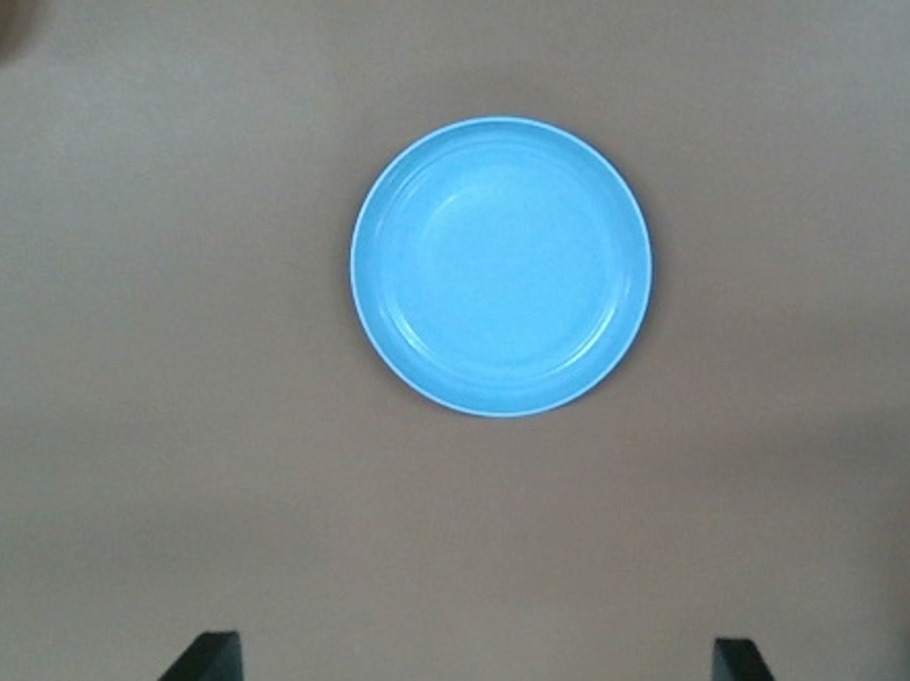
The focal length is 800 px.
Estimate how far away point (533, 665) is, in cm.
62.5
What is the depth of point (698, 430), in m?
0.581
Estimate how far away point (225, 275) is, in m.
0.552
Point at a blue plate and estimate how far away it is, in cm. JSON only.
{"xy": [502, 250], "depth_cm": 54.5}
